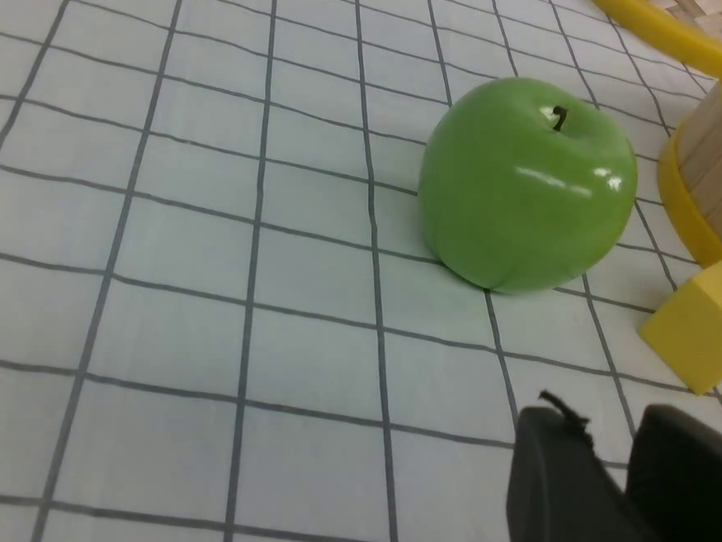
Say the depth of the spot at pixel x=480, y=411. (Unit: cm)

25.8 centimetres

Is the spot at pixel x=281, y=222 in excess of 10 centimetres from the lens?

yes

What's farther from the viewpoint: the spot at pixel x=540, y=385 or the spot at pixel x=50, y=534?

the spot at pixel x=540, y=385

